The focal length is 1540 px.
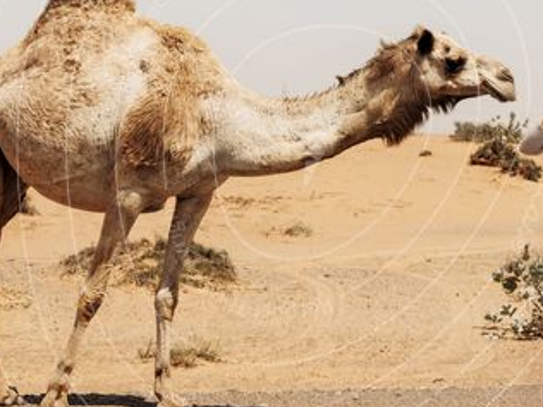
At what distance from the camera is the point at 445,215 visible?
36.6 meters

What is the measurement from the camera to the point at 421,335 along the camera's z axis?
2069 centimetres

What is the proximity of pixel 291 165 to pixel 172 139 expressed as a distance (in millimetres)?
976

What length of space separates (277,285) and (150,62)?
1327 centimetres

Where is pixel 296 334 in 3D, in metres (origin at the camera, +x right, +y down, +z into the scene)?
(0.35, 1.80, 21.24)

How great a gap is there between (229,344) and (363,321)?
8.60 feet

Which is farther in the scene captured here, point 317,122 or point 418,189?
point 418,189

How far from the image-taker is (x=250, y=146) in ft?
40.5

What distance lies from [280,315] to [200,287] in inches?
83.6

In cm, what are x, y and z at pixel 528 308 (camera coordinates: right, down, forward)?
(357, 146, 2126)

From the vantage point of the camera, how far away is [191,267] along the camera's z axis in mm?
25761

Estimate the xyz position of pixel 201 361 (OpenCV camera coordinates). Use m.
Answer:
(-0.85, 1.93, 18.78)

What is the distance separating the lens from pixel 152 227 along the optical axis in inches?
1359

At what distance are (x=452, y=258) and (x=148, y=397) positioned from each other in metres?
14.8

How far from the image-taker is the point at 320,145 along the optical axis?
12239mm

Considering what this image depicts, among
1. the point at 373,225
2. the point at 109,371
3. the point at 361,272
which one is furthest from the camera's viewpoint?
the point at 373,225

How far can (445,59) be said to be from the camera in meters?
11.7

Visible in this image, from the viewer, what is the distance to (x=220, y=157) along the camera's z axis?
40.8ft

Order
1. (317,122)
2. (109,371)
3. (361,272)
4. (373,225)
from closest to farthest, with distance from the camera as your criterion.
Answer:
(317,122) < (109,371) < (361,272) < (373,225)

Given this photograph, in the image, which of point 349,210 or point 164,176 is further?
point 349,210

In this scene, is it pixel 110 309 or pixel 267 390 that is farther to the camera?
pixel 110 309

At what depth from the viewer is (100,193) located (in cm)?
1278

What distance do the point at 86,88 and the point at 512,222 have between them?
958 inches
